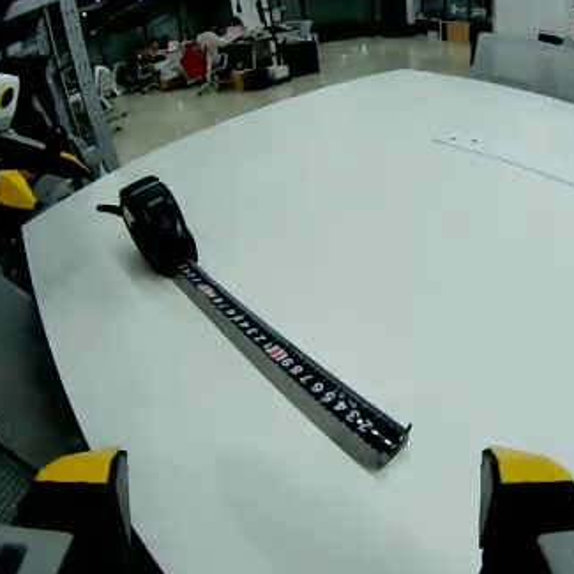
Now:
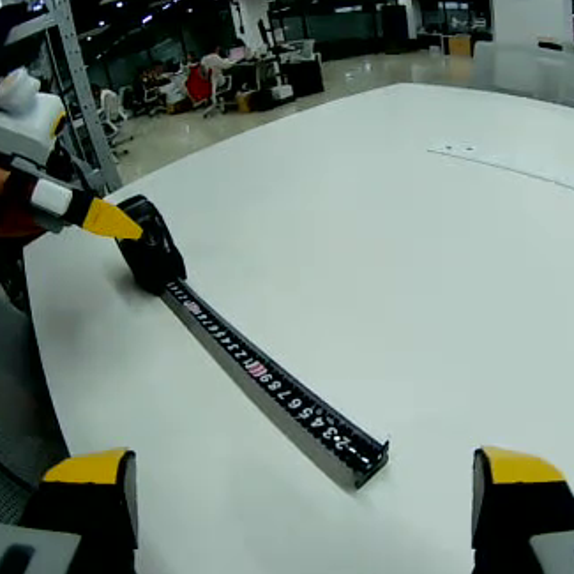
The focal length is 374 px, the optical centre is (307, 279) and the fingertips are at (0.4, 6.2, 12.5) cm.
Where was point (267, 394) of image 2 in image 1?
[289, 378]
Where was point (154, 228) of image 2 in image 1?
[167, 210]
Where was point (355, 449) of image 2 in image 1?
[378, 431]
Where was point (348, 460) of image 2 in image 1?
[372, 441]
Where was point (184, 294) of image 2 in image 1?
[197, 276]
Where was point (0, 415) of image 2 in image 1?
[9, 401]
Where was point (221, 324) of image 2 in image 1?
[238, 308]
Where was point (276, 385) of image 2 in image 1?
[297, 370]
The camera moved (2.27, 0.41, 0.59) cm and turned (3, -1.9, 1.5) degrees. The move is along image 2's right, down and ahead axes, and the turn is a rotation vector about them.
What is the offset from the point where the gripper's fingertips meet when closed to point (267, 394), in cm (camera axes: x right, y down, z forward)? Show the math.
Same point in image 1: (289, 378)
Lens distortion: small
Corrected for the turn = (289, 378) rotated by (-3, 1.9, -1.5) degrees = (304, 399)
Parallax in x = 304 - 267 = 37 px
Pixels from centre = 304 - 307 = -3 px
Depth = (focal length * move right - pixels from centre * move ahead) / parallax = (374 * 2.27 - (-3) * 0.59) / 37 = (848.98 - (-1.77)) / 37 = 850.75 / 37 = 23.0 cm
Right of the camera ~ -2.5 cm
Down from the camera ~ 7.3 cm
Offset = (right, down, depth) - fingertips = (-2.5, 7.3, 23.0) - (0.4, 6.2, 12.5) = (-2.9, 1.1, 10.5) cm
Would closing now pinch that exact spot? no
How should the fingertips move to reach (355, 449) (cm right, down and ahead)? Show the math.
Same point in image 1: (378, 431)
Lens distortion: noticeable, but triangulation still works here
Corrected for the turn = (378, 431) rotated by (-3, 1.9, -1.5) degrees = (397, 453)
Parallax in x = 397 - 355 = 42 px
Pixels from centre = 397 - 307 = 90 px
Depth = (focal length * move right - pixels from centre * move ahead) / parallax = (374 * 2.27 - 90 * 0.59) / 42 = (848.98 - 53.1) / 42 = 795.88 / 42 = 18.9 cm
Right of the camera ~ 2.7 cm
Down from the camera ~ 9.3 cm
Offset = (right, down, depth) - fingertips = (2.7, 9.3, 18.9) - (0.4, 6.2, 12.5) = (2.3, 3.1, 6.4) cm
Would closing now pinch that exact spot? no
